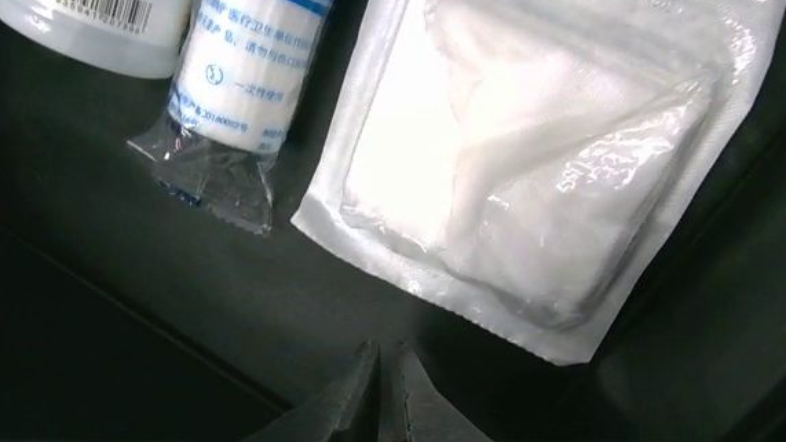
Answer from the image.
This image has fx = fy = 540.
TCP to the gauze pack at column 537, row 113 along tool axis: 3.2 centimetres
gap fingertips the white bottle at column 114, row 14: 10.5 centimetres
the gauze pack at column 537, row 113 left/right from fingers: right by 3.6 centimetres
